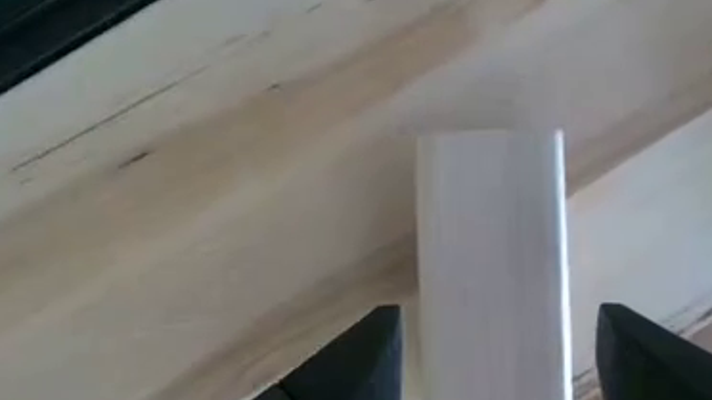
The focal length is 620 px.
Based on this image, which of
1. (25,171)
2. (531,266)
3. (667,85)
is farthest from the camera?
(25,171)

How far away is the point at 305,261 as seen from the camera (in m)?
0.153

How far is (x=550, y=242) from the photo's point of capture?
0.118 meters

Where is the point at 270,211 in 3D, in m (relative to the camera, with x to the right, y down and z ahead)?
(-0.020, 0.003, 0.155)

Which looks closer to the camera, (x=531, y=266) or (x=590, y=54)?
(x=531, y=266)

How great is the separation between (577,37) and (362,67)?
53mm

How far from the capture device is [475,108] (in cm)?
15.0

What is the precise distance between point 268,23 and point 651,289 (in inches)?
4.48

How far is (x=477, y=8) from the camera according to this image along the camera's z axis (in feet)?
0.496

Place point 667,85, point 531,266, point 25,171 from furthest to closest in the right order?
1. point 25,171
2. point 667,85
3. point 531,266

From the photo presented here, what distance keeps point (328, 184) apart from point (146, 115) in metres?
0.048

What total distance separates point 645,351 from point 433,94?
8.8cm

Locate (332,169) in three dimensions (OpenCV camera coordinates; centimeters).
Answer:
(-0.5, -0.7, 15.4)

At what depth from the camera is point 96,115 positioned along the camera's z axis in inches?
6.42

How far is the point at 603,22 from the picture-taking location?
0.481ft

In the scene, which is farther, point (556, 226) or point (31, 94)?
point (31, 94)

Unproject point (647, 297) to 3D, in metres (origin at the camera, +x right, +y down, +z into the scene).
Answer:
(0.070, 0.023, 0.140)

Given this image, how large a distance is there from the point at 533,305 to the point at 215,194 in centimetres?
8.2

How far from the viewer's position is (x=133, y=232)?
0.525 feet

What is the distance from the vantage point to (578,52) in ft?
0.482

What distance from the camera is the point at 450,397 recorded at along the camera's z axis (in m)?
0.119
